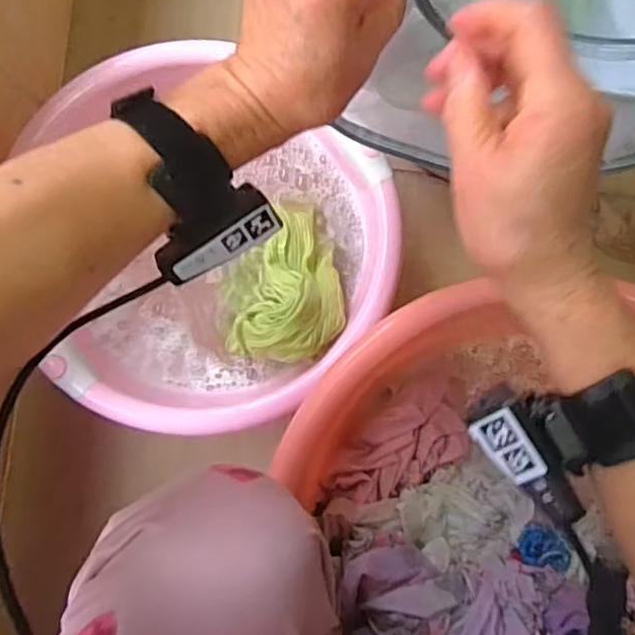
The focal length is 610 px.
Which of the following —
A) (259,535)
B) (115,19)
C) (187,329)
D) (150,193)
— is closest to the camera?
(150,193)

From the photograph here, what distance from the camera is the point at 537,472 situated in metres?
0.288

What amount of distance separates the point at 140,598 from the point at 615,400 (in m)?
0.247

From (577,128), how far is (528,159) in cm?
2.2

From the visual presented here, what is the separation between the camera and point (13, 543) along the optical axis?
685 millimetres

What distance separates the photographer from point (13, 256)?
26.4 cm

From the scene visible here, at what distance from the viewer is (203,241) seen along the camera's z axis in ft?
1.122

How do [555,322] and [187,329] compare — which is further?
[187,329]

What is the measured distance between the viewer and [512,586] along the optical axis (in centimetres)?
56.2

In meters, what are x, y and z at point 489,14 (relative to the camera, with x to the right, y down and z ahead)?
(0.073, -0.127, 0.244)

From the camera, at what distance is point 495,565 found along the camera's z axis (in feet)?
1.897

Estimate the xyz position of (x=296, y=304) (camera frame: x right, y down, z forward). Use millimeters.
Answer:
(-15, -12, 538)

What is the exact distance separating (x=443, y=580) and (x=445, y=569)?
1.3 cm

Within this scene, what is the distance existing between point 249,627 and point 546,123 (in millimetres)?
271

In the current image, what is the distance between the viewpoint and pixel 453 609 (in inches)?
21.19

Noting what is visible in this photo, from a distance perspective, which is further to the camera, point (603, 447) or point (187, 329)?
point (187, 329)

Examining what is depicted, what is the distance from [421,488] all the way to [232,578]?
303 mm

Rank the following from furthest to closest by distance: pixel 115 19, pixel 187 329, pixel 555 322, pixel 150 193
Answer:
pixel 115 19 > pixel 187 329 > pixel 150 193 > pixel 555 322

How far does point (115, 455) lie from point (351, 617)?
0.303m

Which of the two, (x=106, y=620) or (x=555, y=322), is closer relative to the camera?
(x=555, y=322)

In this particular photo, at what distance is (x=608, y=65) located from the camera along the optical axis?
0.424m

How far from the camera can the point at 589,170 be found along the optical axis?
9.51 inches

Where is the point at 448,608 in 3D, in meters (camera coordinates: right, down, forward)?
(0.117, 0.251, 0.536)
